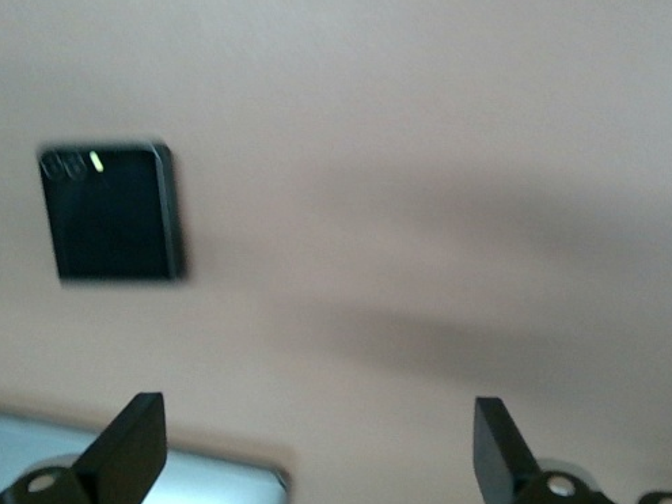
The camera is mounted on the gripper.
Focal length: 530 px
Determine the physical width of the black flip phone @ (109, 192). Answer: 8cm
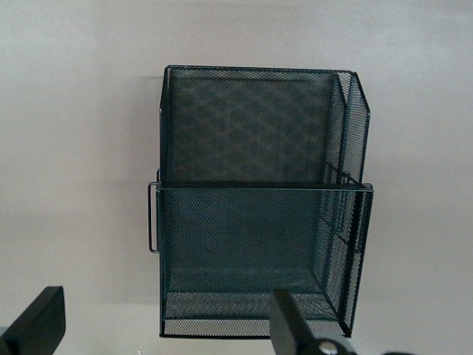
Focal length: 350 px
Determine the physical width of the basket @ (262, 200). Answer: 32cm
